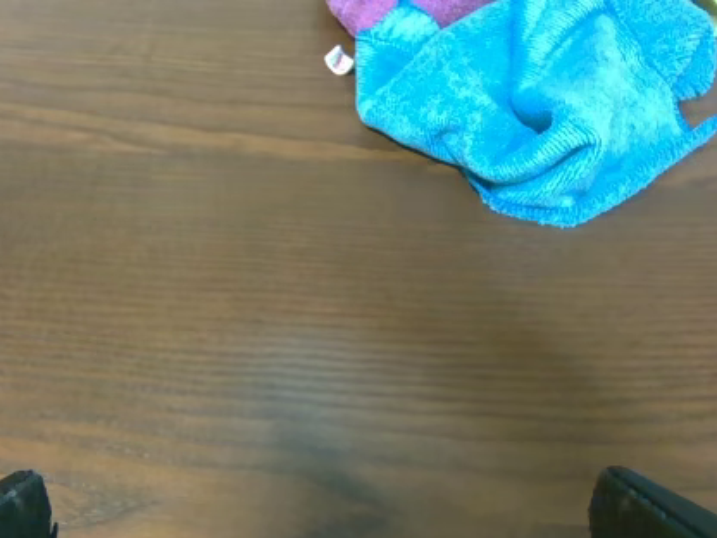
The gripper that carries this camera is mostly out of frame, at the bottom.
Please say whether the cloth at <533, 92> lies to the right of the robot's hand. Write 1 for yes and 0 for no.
1
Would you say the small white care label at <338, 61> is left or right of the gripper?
Right
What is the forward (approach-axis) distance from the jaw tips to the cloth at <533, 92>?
22.1 centimeters
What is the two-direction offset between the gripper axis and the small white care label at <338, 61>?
Right: 1.4 centimeters, then up: 6.7 centimeters
